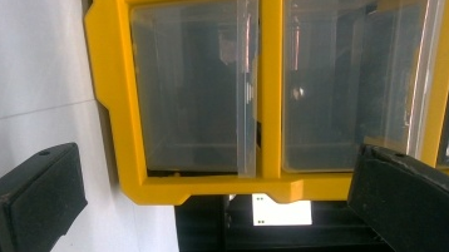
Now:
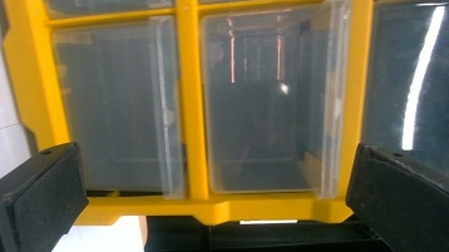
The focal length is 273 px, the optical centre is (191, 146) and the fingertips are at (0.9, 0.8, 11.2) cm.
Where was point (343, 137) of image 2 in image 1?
[428, 114]
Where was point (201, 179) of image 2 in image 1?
[275, 158]
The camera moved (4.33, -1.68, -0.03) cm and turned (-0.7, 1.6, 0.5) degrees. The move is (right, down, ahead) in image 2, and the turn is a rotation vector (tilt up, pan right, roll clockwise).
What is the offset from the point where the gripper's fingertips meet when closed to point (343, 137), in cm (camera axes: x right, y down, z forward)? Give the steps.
Match in image 1: (428, 114)
Lens distortion: small
Corrected for the turn = (428, 114) rotated by (0.7, -1.6, -0.5) degrees = (415, 109)
Parallax in x = 415 − 343 = 72 px
Pixels from centre = 415 − 191 = 224 px
Depth = (focal length × move right − pixels from centre × move ahead) / parallax = (273 × 4.33 − 224 × (-0.03)) / 72 = (1182.09 − (-6.72)) / 72 = 1188.81 / 72 = 16.5 cm
Right of the camera = (x − centre x) × depth / focal length = (343 − 191) × 16.5 / 273 = 9.2 cm
Down from the camera = (y − centre y) × depth / focal length = (137 − 146) × 16.5 / 273 = -0.5 cm
Offset = (right, down, depth) − fingertips = (9.2, -0.5, 16.5) − (0.9, 0.8, 11.2) = (8.3, -1.3, 5.3) cm
Between the fingers? no
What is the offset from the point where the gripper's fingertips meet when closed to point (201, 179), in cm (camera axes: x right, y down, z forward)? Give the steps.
Match in image 1: (275, 158)
Lens distortion: small
Corrected for the turn = (275, 158) rotated by (0.7, -1.6, -0.5) degrees = (267, 154)
Parallax in x = 267 − 201 = 66 px
Pixels from centre = 267 − 191 = 76 px
Depth = (focal length × move right − pixels from centre × move ahead) / parallax = (273 × 4.33 − 76 × (-0.03)) / 66 = (1182.09 − (-2.28)) / 66 = 1184.37 / 66 = 17.9 cm
Right of the camera = (x − centre x) × depth / focal length = (201 − 191) × 17.9 / 273 = 0.7 cm
Down from the camera = (y − centre y) × depth / focal length = (179 − 146) × 17.9 / 273 = 2.2 cm
Offset = (right, down, depth) − fingertips = (0.7, 2.2, 17.9) − (0.9, 0.8, 11.2) = (-0.2, 1.4, 6.7) cm
Between the fingers? no
